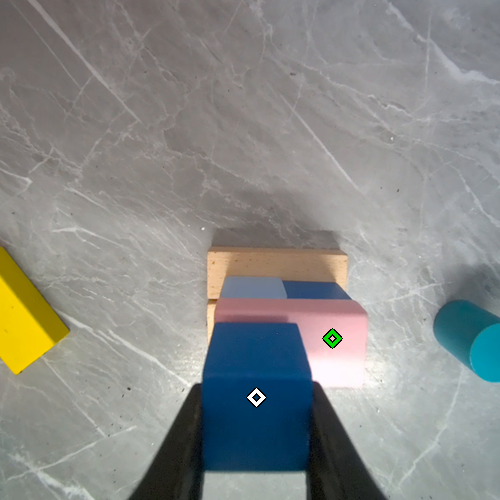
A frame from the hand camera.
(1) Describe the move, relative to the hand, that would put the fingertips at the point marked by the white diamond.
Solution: 0.1 cm right; 1.5 cm up; 0.9 cm back.
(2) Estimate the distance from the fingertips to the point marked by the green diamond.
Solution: Around 3.9 cm.
